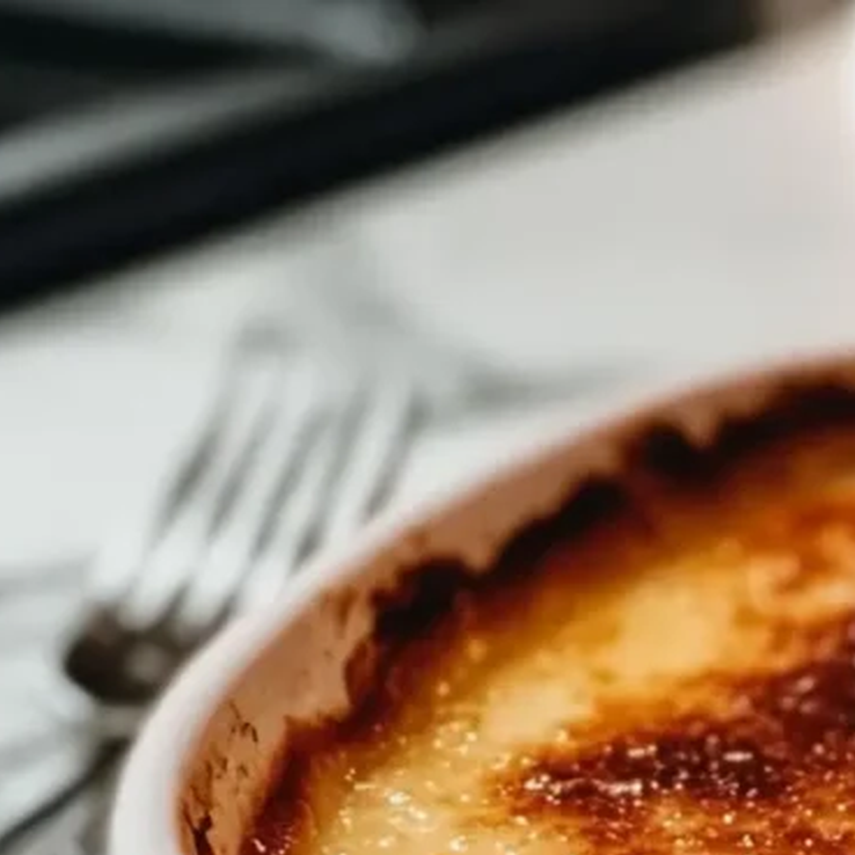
**If you stretched a string from the surface at (471, 397) straight to the fork tine at (209, 501), how long would it be? (in inches) A rough figure will do. Tell me briefly.**
Roughly 3 inches in a straight line.

**For this image, is the camera closer to the surface at (568, 758) or not, when compared with the fork tine at (209, 501)? True or false?**
true

**From this vantage point, how far off is the surface at (506, 684)? (in inches) A rough figure will do. Tell me briefly.**
14 inches, roughly.

